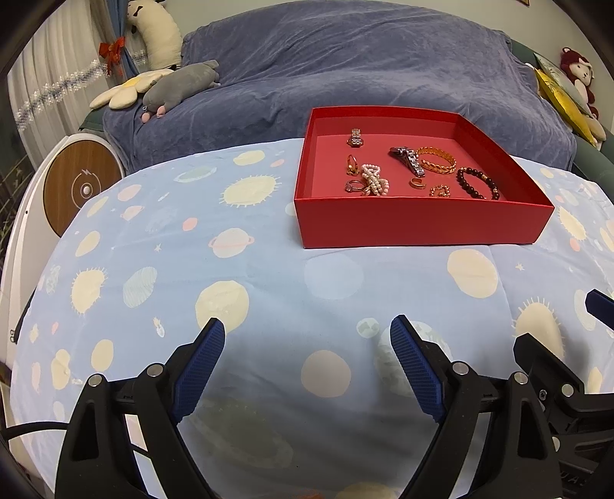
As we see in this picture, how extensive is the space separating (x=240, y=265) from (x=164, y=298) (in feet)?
0.244

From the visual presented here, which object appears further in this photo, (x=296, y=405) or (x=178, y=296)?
(x=178, y=296)

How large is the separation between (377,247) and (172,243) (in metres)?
0.197

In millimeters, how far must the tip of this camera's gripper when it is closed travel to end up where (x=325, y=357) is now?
27

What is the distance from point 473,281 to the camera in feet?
0.495

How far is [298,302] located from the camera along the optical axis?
0.160 meters

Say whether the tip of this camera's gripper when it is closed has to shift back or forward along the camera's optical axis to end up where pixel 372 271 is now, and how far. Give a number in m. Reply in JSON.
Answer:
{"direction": "forward", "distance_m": 0.038}

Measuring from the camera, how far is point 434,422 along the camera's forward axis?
3.82 inches

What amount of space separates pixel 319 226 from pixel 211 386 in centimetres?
13.3

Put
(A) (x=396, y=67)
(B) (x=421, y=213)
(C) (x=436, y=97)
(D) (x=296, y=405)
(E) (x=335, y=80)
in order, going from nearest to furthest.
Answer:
(D) (x=296, y=405)
(B) (x=421, y=213)
(C) (x=436, y=97)
(E) (x=335, y=80)
(A) (x=396, y=67)

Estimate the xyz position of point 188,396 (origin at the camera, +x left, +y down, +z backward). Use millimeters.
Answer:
(40, 46, -62)

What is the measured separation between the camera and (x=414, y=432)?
0.315 feet

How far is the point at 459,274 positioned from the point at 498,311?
0.044m

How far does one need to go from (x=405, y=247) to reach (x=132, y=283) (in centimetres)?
25.5

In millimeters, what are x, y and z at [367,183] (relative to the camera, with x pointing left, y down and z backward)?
(-60, -77, -231)

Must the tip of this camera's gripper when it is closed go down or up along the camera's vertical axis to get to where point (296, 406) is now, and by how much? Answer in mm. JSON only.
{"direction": "down", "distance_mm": 49}

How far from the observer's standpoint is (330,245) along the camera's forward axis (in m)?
0.185

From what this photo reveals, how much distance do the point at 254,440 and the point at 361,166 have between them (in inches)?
10.45

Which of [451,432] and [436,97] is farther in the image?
[436,97]

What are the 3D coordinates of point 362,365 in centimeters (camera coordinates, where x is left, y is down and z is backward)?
(-3.2, 6.3, -12.8)

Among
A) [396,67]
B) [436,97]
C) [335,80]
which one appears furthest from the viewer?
[396,67]

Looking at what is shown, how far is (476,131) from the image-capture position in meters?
0.235

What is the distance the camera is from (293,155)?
30.0 cm

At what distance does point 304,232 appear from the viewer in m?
0.176

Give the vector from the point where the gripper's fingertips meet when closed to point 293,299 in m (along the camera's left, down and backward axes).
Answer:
(0.010, -0.006, -0.032)

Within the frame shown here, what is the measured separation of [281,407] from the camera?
0.380 ft

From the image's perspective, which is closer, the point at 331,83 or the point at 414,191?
the point at 414,191
